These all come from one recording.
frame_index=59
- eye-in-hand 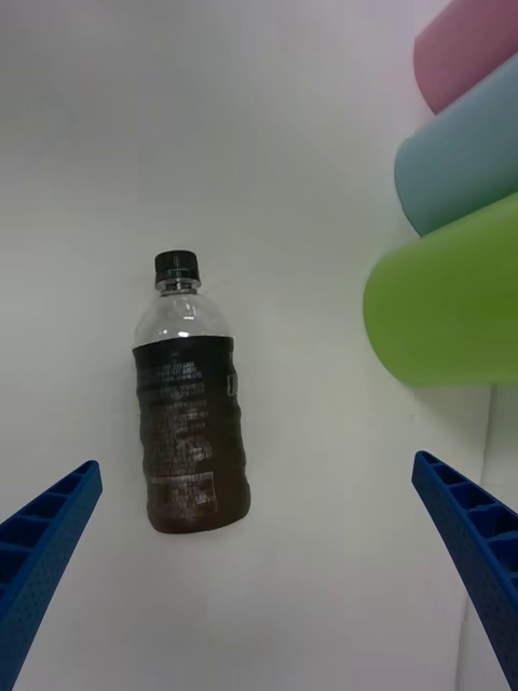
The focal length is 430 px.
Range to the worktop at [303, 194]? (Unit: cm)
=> ~40.3 cm
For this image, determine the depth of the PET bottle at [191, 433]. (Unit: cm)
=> ~25.9 cm
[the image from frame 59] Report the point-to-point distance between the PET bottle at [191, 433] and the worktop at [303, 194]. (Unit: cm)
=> ~26.0 cm
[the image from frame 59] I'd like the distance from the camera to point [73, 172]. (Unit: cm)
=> ~30.8 cm
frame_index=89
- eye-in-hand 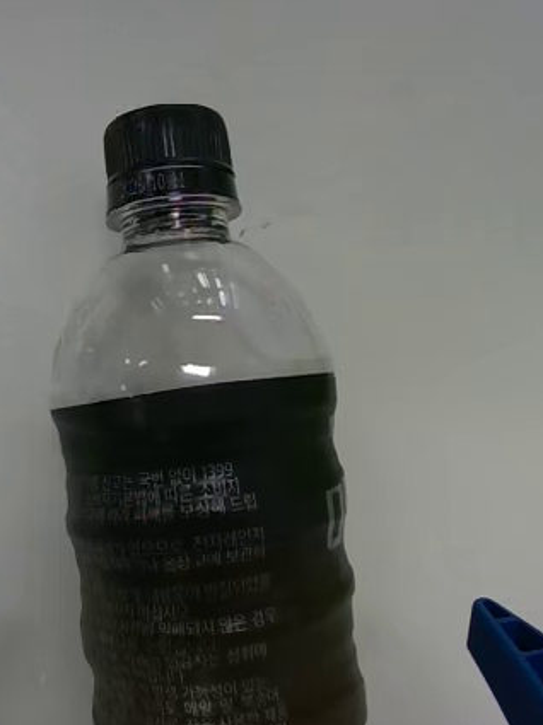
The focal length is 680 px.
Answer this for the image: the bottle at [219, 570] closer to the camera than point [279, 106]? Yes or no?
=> yes
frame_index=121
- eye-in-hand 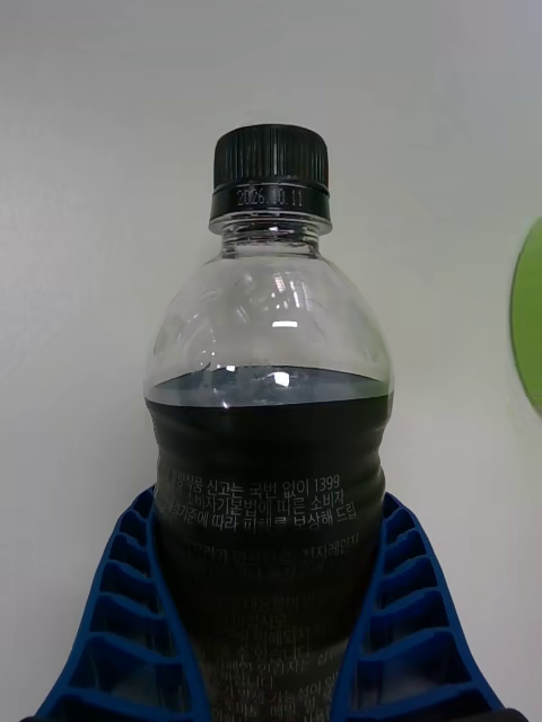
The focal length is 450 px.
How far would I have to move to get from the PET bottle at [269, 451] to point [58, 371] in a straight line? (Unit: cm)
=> ~9.2 cm
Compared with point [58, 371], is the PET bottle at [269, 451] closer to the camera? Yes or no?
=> yes
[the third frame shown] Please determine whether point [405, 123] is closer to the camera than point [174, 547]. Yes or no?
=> no
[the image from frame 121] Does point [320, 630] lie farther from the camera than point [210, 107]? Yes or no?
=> no
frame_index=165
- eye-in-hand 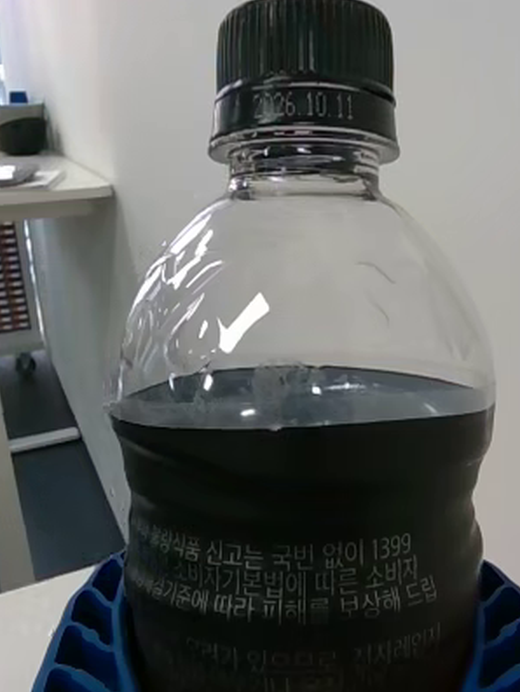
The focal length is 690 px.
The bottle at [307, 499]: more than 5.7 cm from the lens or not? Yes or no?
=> yes
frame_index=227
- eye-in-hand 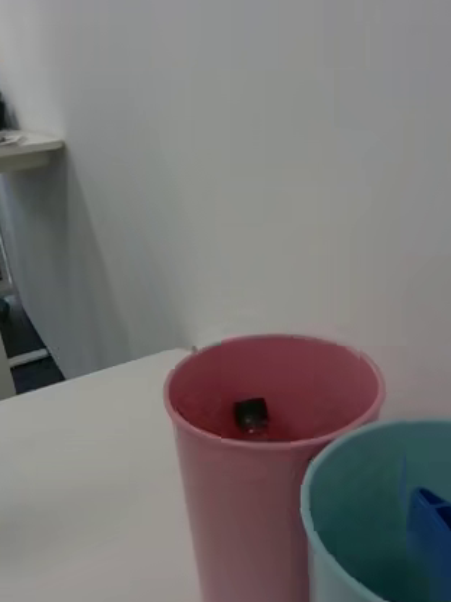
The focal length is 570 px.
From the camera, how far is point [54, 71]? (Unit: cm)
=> ~141.6 cm
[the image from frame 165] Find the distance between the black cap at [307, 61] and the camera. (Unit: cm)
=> ~11.1 cm
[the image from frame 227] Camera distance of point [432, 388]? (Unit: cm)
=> ~52.2 cm
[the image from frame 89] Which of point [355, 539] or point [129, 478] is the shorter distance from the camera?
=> point [129, 478]
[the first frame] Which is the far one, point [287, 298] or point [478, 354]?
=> point [287, 298]
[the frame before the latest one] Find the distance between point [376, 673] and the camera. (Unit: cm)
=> ~10.0 cm
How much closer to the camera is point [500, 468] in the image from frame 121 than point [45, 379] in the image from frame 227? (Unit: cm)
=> 240.9 cm
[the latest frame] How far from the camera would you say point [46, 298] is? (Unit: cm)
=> ~239.1 cm
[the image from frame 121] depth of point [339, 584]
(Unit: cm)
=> ~10.7 cm
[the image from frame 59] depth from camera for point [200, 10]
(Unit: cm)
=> ~37.6 cm
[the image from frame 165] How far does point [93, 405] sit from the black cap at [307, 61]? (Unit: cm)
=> ~214.7 cm
